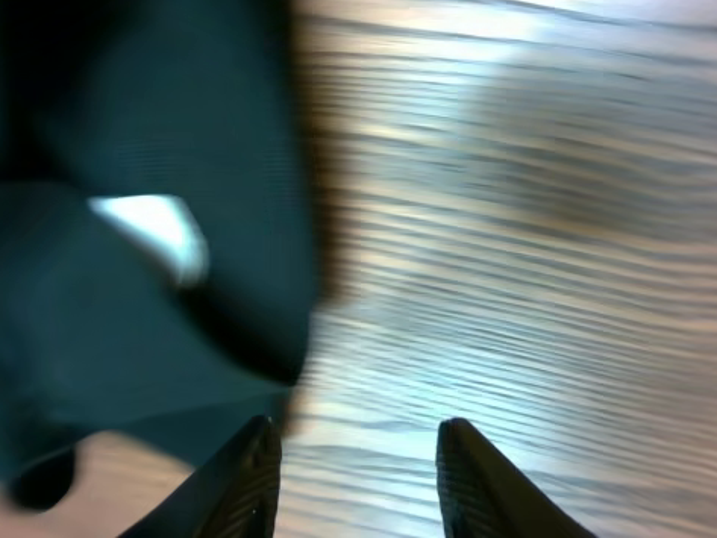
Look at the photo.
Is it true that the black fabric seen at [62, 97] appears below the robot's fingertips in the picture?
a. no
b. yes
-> a. no
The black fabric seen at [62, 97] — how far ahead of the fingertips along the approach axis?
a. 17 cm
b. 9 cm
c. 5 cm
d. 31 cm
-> b. 9 cm
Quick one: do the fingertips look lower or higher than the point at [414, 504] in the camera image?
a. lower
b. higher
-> b. higher
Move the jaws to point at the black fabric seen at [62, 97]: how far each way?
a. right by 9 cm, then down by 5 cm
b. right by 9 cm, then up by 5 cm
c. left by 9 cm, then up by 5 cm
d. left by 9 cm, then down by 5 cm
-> c. left by 9 cm, then up by 5 cm
